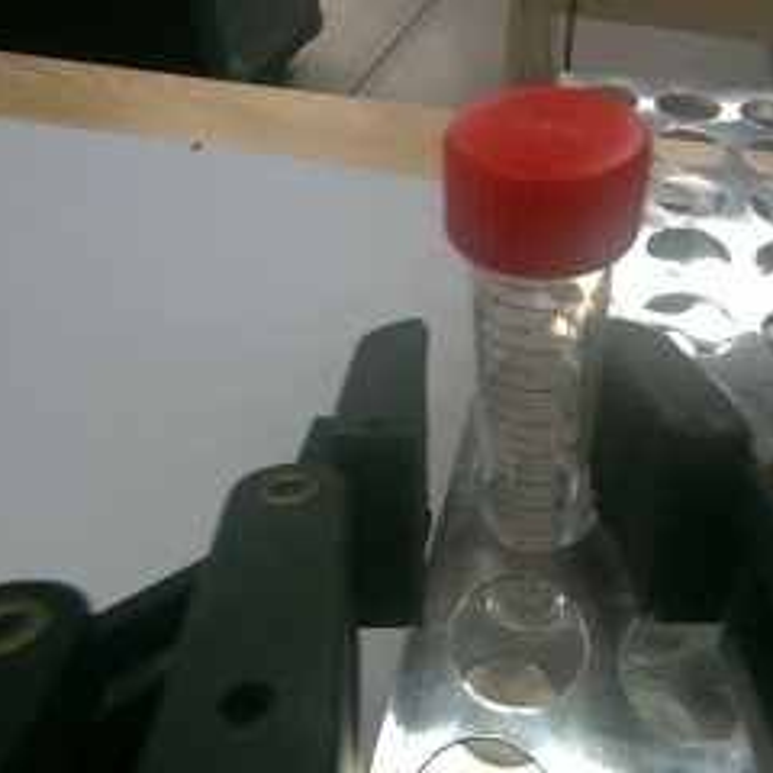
**the cap at (549,146), width**
0.7 inches

**Let me know the depth of the cap at (549,146).**
2.3 inches

